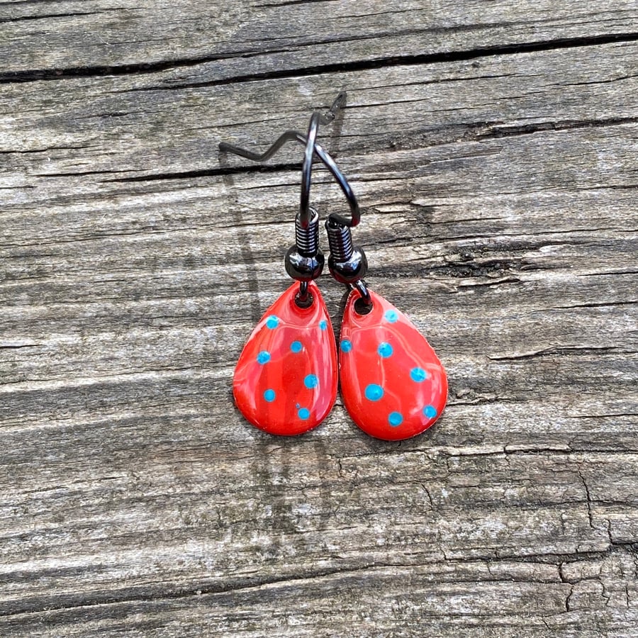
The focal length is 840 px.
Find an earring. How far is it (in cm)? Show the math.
Position in the image: (293, 320)
Opposite edges: (281, 433), (315, 113)
Apparent span = sqrt((315 - 281)^2 + (433 - 113)^2) = 322 px
Actual span: about 3.6 cm
Depth = focal length * actual span / apparent span = 840 * 3.6 / 322 = 9.4 cm
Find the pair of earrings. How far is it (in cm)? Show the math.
Position in the image: (308, 336)
Opposite edges: (288, 132), (367, 432)
Apparent span = sqrt((367 - 288)^2 + (432 - 132)^2) = 310 px
Actual span: about 3.4 cm
Depth = focal length * actual span / apparent span = 840 * 3.4 / 310 = 9.2 cm
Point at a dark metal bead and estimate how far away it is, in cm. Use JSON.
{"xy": [303, 265], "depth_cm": 8.7}
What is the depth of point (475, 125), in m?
0.099
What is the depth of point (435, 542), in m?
0.091
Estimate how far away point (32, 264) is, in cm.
9.9
